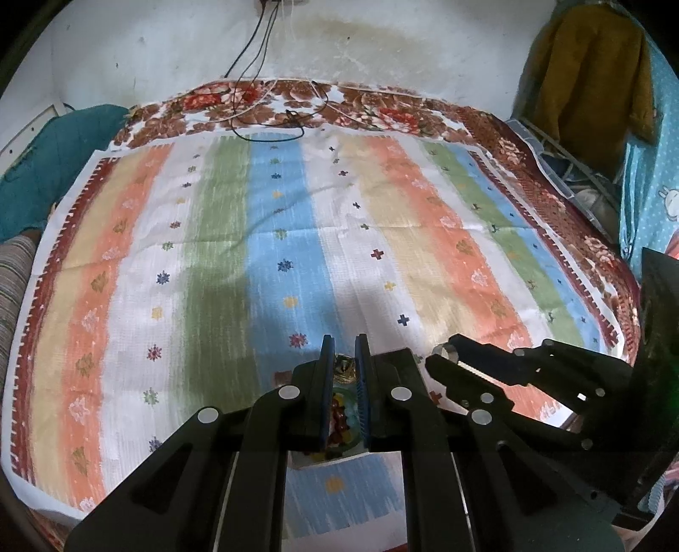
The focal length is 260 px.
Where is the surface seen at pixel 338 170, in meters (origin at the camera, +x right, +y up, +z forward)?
(-0.013, 0.239, 0.531)

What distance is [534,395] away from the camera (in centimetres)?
30.0

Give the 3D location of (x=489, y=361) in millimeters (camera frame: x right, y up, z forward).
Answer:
(89, -49, 136)

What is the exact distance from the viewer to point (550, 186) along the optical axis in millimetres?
808

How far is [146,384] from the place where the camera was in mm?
222

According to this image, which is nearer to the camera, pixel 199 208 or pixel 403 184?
pixel 199 208

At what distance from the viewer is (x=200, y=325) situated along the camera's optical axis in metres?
0.287

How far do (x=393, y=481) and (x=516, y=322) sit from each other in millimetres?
328

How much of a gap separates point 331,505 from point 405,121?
3.260 ft

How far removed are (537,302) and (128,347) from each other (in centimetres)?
68.2

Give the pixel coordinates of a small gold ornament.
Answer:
(345,366)

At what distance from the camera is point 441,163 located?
2.189 ft

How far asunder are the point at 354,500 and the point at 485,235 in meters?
0.538

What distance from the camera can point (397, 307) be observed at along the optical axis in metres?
0.355

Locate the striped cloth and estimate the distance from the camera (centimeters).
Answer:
(212, 238), 37.1 centimeters

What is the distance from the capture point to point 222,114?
0.619 meters

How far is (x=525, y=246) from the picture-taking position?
1.716 ft

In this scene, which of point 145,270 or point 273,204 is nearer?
point 145,270

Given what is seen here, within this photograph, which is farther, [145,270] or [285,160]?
[285,160]
